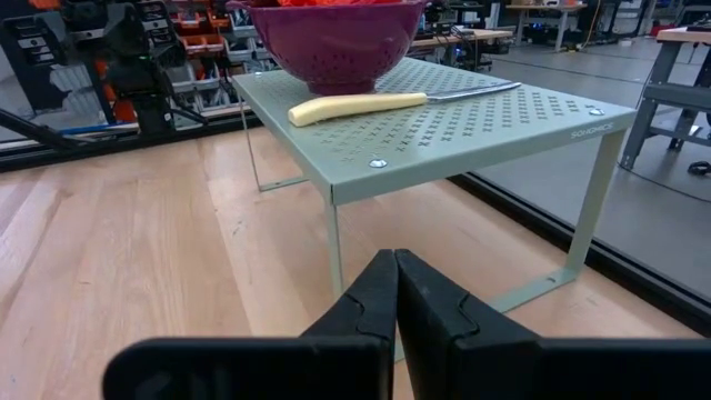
1. Which has more distance from the camera: point column 263, row 53 or point column 639, row 159?
point column 639, row 159
2. Taking 300 cm as the threshold, is point column 672, row 200 beyond it from the camera? Reply YES or NO.
NO
3. Depth comparison between point column 184, row 79 and point column 130, row 22: which is farther?
point column 184, row 79
4. Point column 434, row 36 or point column 252, row 39: which one is nearer the camera?
point column 252, row 39
